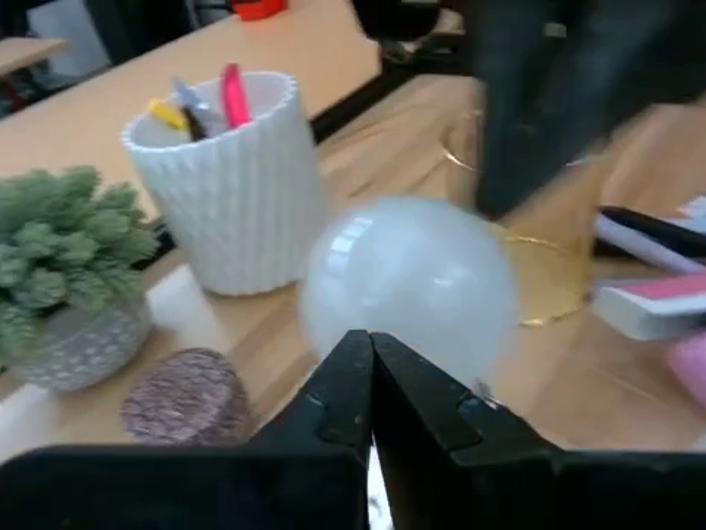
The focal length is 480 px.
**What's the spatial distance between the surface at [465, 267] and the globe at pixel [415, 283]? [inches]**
I'd say 0.5 inches.

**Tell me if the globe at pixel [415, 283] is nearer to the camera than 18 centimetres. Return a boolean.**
True

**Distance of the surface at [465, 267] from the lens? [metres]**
Around 0.121 metres.

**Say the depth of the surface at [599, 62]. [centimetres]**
12.3 centimetres or so.

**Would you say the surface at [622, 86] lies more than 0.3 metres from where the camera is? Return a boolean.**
False

